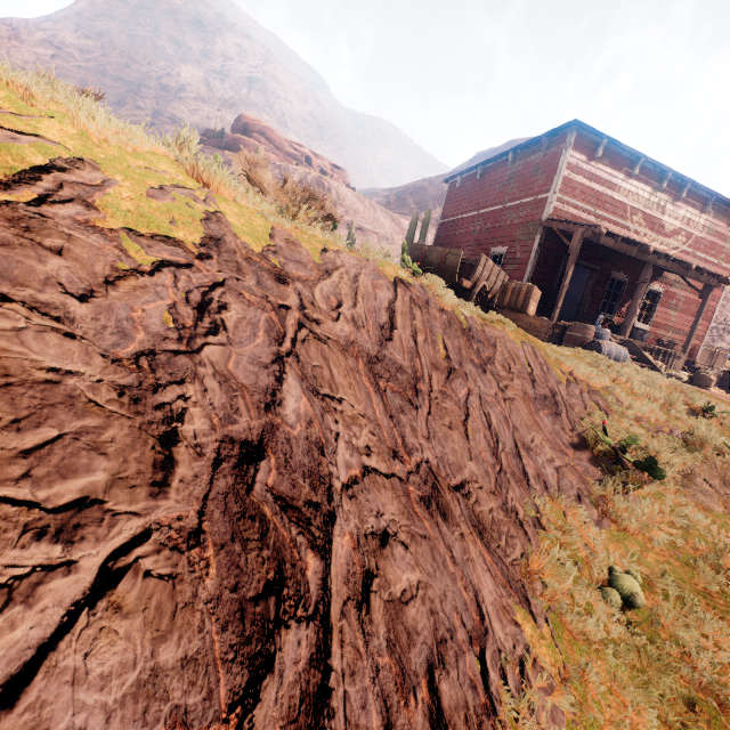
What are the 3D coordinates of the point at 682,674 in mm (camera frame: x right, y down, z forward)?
(2279, 2222, 2619)

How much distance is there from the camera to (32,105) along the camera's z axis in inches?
98.0

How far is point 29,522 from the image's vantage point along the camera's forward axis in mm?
873

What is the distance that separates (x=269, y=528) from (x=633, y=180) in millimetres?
16793

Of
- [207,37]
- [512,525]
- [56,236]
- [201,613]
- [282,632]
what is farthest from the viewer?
[207,37]

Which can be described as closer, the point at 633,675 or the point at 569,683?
the point at 569,683

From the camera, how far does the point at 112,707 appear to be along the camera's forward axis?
0.80 meters

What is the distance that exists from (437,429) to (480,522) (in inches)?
33.3

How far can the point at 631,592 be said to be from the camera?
9.81 ft

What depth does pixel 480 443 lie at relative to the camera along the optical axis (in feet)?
12.0

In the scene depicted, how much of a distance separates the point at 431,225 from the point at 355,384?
51.5 m

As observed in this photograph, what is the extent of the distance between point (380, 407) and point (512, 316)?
5.82m

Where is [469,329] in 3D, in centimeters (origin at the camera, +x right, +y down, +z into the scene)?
(143, -49, 501)

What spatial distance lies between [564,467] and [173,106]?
84204 millimetres

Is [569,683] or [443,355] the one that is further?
[443,355]

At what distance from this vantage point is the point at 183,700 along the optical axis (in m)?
0.90

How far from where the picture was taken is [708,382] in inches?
456

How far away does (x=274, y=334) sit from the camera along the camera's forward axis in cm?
221

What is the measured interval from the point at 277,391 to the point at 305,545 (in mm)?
729

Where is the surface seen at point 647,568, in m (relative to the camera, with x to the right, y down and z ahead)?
(2.69, 1.94, 3.48)

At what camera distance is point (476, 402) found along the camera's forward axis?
13.2 ft

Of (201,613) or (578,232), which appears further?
(578,232)

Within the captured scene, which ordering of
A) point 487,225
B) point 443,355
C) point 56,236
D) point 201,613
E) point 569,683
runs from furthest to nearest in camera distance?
point 487,225
point 443,355
point 569,683
point 56,236
point 201,613
